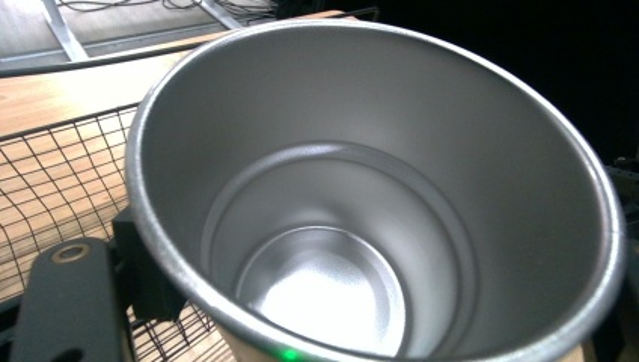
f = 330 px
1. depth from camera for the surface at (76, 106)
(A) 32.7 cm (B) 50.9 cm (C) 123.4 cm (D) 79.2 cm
A
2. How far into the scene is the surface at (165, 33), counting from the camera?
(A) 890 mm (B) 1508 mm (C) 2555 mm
B
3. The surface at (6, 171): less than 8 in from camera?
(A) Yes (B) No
B
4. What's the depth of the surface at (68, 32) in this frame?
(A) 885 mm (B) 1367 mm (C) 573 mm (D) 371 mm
B
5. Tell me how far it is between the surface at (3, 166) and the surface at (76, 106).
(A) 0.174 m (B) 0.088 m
B
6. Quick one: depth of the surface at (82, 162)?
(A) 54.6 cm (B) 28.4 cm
B
